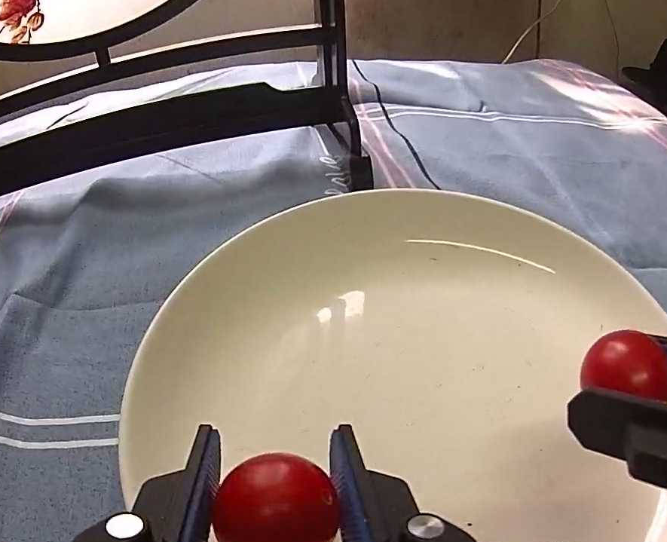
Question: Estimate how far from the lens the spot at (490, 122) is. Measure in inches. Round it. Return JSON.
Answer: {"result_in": 17}

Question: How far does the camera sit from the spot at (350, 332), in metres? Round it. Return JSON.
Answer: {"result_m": 0.22}

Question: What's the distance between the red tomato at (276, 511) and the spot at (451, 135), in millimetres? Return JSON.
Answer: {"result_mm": 382}

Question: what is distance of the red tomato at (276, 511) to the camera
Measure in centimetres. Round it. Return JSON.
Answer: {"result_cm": 9}

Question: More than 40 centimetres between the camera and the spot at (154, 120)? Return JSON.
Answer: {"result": false}

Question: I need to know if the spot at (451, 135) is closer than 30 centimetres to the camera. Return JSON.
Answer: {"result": false}

